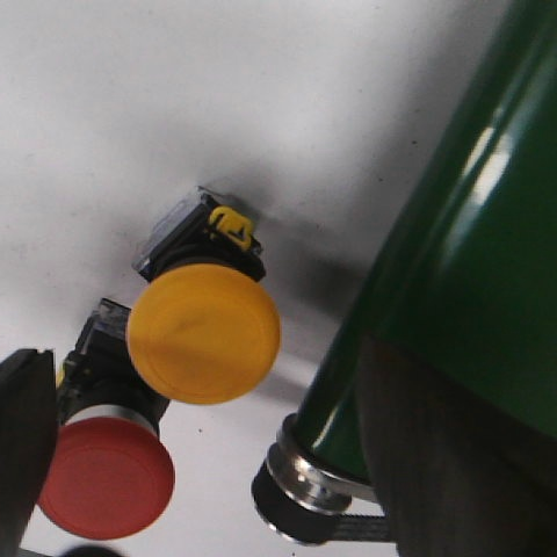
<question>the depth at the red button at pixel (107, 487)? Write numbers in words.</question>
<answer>fifteen centimetres</answer>
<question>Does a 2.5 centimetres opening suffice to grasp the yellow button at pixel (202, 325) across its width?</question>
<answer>no</answer>
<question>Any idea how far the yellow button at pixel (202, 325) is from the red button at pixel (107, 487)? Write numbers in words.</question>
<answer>five centimetres</answer>
